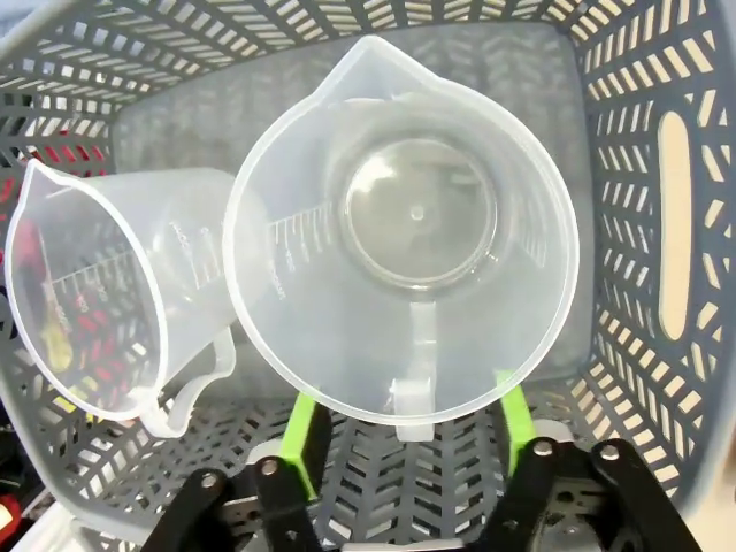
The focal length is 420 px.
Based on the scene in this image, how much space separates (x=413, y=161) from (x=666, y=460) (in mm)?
182

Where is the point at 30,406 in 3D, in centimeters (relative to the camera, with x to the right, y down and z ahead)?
(-17.4, 6.3, 15.5)

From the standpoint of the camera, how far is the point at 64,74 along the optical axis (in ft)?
0.461

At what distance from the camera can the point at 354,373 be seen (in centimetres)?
14.0

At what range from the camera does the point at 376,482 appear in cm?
17.7

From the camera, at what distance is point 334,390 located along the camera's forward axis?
124 mm

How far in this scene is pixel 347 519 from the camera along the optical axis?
0.513 ft

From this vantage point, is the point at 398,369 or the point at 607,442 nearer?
the point at 607,442

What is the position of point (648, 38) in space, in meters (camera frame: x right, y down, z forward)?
(0.100, -0.088, 0.108)

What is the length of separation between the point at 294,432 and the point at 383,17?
180 mm

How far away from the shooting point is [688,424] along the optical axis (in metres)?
0.115

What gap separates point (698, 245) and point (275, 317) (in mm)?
142

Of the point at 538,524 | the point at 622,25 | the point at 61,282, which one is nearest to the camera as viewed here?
the point at 538,524

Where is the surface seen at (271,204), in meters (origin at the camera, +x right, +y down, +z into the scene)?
(-0.031, -0.025, 0.128)

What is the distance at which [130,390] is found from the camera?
15.2 centimetres

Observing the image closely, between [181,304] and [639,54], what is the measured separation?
191 millimetres

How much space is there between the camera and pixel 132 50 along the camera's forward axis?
0.147 m

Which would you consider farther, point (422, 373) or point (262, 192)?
point (422, 373)

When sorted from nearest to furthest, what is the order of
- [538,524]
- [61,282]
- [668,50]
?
1. [538,524]
2. [668,50]
3. [61,282]

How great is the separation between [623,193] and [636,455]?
4.79 inches

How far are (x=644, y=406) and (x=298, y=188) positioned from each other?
0.569 ft

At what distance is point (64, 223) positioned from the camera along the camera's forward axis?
142mm

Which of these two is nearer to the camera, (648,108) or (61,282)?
(648,108)
